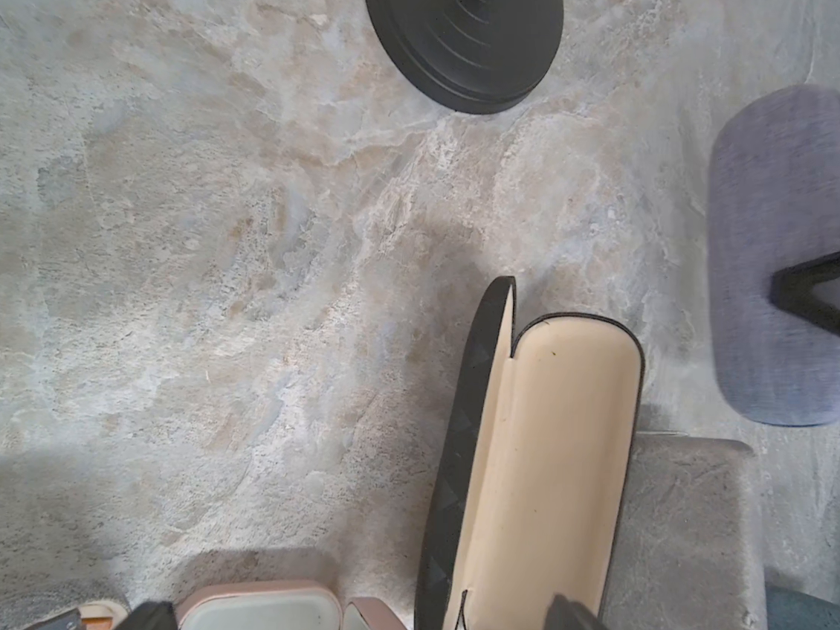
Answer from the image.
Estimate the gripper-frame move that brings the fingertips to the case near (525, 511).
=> Right 3.2 in / down 3.8 in / forward 4.8 in
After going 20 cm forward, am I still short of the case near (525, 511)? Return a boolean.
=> False
